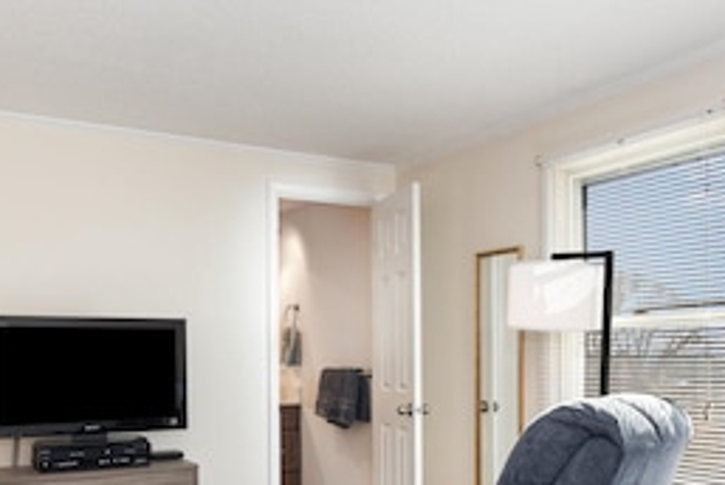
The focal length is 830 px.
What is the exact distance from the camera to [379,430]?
172 inches

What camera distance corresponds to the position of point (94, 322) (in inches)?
148

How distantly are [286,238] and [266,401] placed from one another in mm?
2023

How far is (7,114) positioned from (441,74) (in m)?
1.99

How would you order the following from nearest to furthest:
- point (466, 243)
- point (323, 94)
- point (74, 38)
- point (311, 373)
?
point (74, 38)
point (323, 94)
point (466, 243)
point (311, 373)

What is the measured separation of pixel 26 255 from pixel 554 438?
281cm

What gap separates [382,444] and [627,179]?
1.85 meters

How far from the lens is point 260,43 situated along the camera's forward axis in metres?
3.09

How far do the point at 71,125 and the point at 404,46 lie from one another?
1.79 meters

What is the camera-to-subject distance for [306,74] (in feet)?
11.2

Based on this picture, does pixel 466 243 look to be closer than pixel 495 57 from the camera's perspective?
No

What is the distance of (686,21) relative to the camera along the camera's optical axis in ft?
9.54

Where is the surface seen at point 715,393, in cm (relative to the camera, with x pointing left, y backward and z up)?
(-137, -311, -59)

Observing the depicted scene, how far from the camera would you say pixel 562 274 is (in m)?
3.27

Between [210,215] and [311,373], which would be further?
[311,373]

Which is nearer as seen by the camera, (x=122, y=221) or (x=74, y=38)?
(x=74, y=38)

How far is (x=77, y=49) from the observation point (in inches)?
124

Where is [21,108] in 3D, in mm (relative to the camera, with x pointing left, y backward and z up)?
(1513, -3878, 574)

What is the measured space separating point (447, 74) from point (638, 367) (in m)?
1.45

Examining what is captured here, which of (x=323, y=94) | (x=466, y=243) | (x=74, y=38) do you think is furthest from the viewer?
(x=466, y=243)

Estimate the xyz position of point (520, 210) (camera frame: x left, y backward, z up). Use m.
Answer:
(-0.77, -4.01, 0.14)

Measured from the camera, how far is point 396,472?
4153 millimetres

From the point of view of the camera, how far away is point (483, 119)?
4.05 meters
